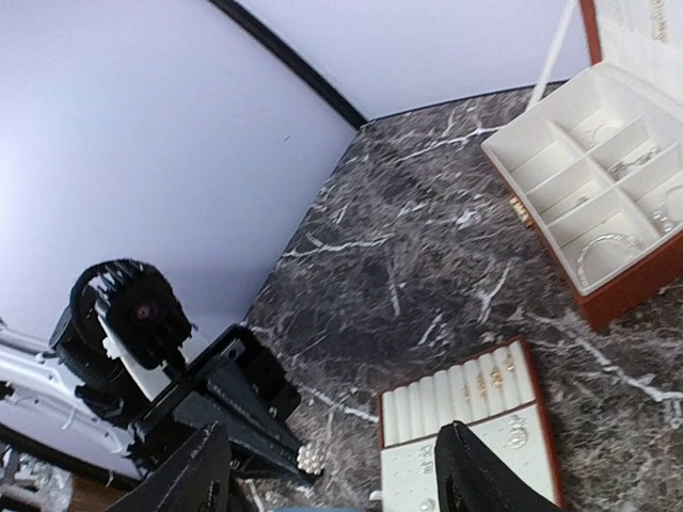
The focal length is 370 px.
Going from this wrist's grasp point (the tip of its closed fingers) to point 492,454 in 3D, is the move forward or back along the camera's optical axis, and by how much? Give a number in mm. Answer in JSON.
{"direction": "back", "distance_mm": 22}

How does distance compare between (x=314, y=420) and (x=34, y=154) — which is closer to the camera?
(x=314, y=420)

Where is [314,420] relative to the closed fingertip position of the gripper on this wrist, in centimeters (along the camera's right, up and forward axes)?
(-2.2, -15.0, 32.8)

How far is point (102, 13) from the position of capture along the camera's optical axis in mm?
510

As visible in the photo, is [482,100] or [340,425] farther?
[482,100]

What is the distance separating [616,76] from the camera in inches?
10.57

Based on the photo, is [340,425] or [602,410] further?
[340,425]

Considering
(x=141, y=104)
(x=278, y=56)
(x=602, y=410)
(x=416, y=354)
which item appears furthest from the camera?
(x=278, y=56)

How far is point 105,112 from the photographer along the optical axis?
55.4cm

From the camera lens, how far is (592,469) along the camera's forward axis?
18.7cm

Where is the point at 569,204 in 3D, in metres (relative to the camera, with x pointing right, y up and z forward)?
(0.239, 0.053, 0.312)

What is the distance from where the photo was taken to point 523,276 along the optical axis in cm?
32.3

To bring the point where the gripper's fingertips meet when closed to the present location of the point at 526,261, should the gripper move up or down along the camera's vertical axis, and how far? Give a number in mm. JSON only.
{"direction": "up", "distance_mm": 47}

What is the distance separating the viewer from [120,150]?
581 millimetres

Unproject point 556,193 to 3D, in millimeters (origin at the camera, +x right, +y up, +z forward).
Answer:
(226, 64, 317)

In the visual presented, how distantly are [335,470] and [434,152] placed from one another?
0.466 meters

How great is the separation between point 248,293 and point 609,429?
677mm

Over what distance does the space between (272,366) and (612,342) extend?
26.2 cm

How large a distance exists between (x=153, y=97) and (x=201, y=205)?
237mm

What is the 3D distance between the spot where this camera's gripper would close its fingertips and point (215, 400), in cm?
10.9

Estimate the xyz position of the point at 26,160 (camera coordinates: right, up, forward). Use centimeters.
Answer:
(-54.8, 17.3, 48.1)

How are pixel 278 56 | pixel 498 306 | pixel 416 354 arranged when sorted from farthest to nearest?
pixel 278 56 → pixel 416 354 → pixel 498 306

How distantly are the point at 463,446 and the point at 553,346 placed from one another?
24.6 centimetres

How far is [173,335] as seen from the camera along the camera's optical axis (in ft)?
0.562

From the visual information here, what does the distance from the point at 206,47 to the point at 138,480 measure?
37.55 inches

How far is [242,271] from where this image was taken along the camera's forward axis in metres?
0.740

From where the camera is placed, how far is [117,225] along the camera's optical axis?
597 millimetres
